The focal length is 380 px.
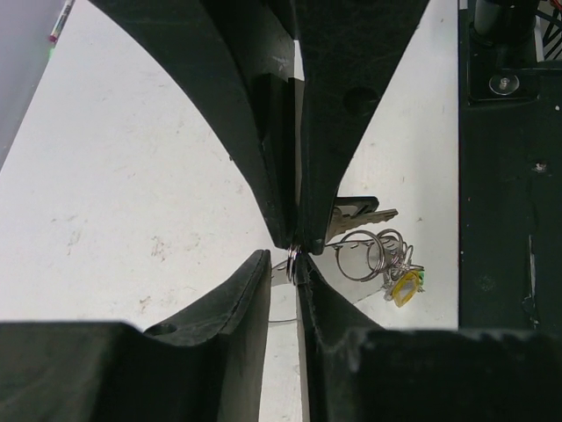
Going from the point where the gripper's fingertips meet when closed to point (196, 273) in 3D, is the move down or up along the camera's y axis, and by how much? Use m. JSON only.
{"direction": "down", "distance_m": 0.056}

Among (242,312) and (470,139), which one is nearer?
(242,312)

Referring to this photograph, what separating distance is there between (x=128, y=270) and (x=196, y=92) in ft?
1.47

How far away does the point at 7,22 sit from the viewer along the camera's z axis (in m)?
0.70

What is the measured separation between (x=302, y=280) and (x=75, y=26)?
840 millimetres

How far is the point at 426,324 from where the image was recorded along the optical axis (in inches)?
13.98

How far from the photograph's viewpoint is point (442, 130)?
1.393 feet

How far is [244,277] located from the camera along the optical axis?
0.11m

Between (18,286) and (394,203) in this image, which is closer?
(394,203)

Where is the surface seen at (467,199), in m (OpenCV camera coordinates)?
(0.193, -0.012, 0.384)

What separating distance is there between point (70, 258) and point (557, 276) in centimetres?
57.3

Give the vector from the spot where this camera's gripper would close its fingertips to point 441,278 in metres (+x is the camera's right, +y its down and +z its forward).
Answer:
(0.157, 0.047, 0.216)

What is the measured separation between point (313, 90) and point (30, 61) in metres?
0.85

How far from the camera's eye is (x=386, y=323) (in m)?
0.37

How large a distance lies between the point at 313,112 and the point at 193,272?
397 millimetres

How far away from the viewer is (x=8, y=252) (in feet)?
1.87

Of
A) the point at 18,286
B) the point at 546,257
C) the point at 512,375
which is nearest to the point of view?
the point at 512,375

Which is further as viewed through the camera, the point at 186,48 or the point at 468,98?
the point at 468,98

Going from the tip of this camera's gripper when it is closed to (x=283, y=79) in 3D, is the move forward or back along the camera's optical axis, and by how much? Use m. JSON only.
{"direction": "back", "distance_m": 0.037}

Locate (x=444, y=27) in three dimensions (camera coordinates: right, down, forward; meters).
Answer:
(0.209, -0.233, 0.475)

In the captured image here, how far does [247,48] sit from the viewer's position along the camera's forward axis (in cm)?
8.4

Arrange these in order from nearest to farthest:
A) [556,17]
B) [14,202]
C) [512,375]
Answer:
1. [512,375]
2. [556,17]
3. [14,202]

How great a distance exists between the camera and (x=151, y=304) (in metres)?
0.46

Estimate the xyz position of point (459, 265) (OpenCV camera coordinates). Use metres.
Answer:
(0.176, 0.053, 0.365)

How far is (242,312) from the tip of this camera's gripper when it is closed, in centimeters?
6.4

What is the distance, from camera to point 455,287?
359 millimetres

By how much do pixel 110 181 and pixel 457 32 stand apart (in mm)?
509
